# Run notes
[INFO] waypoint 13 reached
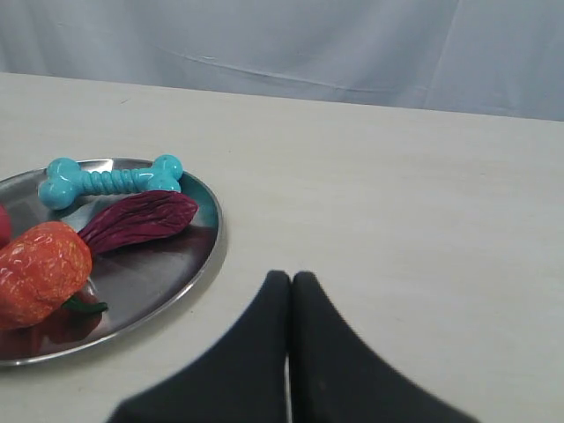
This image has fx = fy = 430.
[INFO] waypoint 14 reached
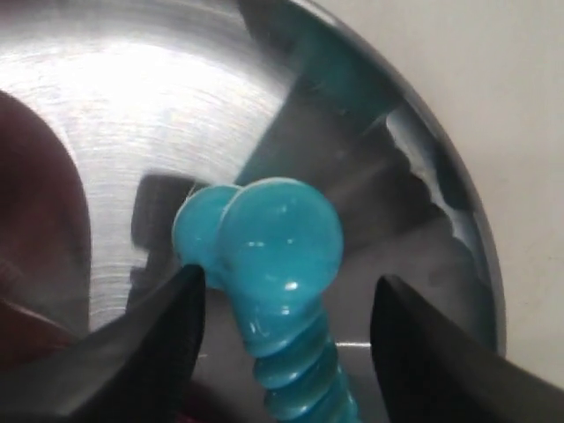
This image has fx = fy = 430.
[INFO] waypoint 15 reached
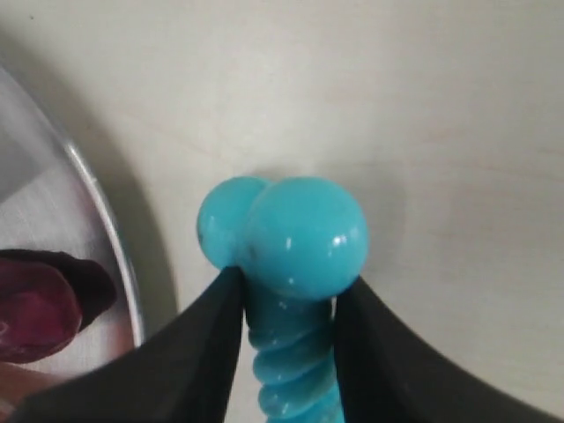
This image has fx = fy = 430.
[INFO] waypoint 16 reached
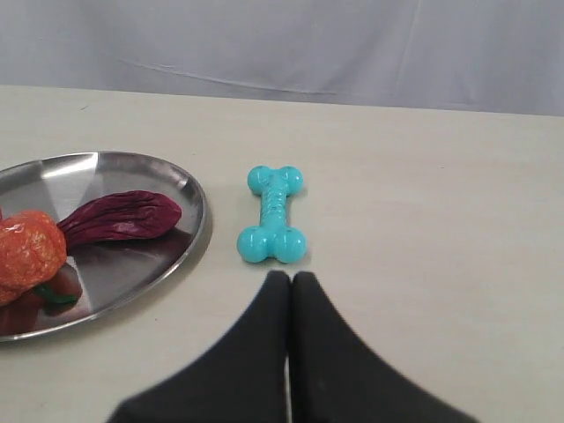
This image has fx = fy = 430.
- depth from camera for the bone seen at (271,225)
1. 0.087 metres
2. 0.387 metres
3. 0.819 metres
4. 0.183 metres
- 2. 0.387 metres
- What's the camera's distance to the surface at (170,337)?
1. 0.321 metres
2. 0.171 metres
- 1. 0.321 metres
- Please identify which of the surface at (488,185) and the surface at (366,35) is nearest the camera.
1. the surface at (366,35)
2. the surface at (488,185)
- 2. the surface at (488,185)
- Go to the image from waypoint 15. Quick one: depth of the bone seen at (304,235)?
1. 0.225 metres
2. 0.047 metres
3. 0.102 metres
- 3. 0.102 metres
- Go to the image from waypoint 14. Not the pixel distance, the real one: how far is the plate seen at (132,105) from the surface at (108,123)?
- 0.009 metres
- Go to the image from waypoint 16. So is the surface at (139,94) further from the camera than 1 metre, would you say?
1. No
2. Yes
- 1. No
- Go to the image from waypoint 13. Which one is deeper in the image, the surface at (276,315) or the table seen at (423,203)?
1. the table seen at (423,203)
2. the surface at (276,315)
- 1. the table seen at (423,203)
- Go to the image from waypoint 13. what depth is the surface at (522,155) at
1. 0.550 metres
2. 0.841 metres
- 1. 0.550 metres
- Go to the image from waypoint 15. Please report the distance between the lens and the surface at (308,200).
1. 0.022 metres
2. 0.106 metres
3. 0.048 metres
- 2. 0.106 metres
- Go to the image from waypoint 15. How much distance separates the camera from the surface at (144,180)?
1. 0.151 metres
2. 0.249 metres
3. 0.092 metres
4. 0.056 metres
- 1. 0.151 metres
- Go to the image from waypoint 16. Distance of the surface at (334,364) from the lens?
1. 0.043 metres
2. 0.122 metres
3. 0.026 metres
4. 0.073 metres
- 4. 0.073 metres
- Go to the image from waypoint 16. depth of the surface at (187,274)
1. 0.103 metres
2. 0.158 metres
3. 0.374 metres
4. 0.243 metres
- 3. 0.374 metres
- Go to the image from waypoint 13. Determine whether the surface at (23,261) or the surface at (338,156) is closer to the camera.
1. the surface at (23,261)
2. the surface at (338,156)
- 1. the surface at (23,261)
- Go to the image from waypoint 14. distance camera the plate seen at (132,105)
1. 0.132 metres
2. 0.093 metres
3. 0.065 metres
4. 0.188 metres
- 1. 0.132 metres
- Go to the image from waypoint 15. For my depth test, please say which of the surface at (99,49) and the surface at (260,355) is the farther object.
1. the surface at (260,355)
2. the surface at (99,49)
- 2. the surface at (99,49)
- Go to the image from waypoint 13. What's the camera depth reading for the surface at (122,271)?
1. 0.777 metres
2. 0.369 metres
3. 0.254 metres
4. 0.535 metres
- 2. 0.369 metres
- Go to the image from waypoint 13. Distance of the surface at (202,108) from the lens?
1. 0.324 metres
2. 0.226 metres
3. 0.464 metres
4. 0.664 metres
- 4. 0.664 metres
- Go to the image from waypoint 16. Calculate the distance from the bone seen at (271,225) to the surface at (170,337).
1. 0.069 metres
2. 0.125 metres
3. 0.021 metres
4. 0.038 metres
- 2. 0.125 metres
